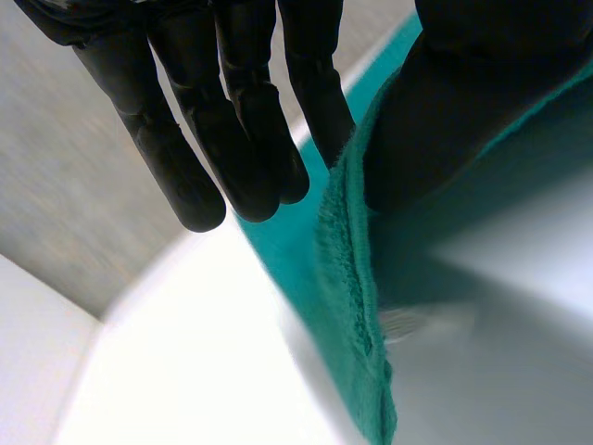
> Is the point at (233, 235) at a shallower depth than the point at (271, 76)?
Yes.
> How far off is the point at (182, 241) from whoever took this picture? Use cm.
61.7 cm.
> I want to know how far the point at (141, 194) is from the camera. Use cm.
60.7 cm.
